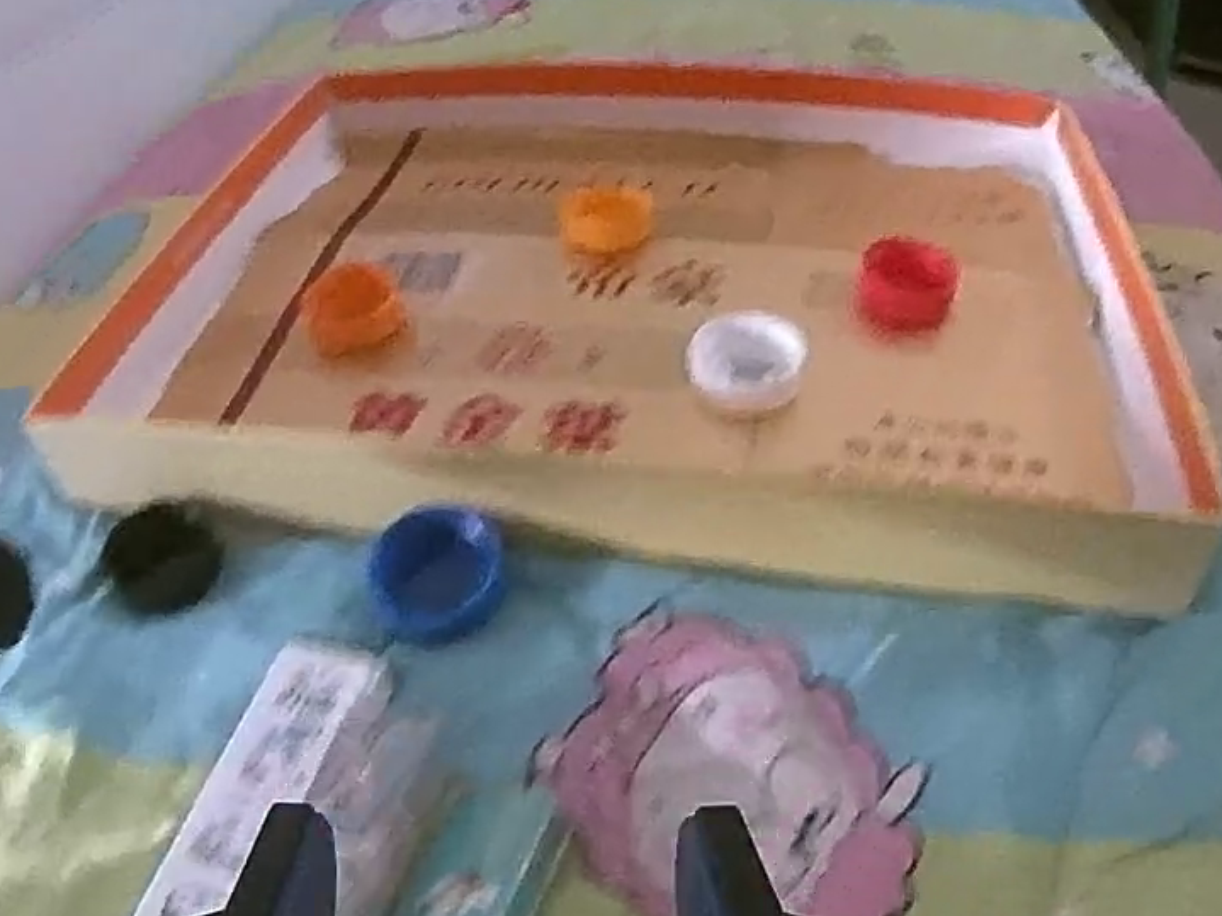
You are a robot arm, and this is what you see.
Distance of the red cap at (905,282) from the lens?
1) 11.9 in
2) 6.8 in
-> 1)
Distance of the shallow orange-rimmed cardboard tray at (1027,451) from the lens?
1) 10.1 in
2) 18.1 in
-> 1)
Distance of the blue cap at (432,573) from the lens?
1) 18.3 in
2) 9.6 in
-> 2)
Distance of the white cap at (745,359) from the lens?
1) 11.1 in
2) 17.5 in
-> 1)
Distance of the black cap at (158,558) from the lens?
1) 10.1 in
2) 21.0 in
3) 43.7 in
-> 1)
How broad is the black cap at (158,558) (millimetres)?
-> 29 mm
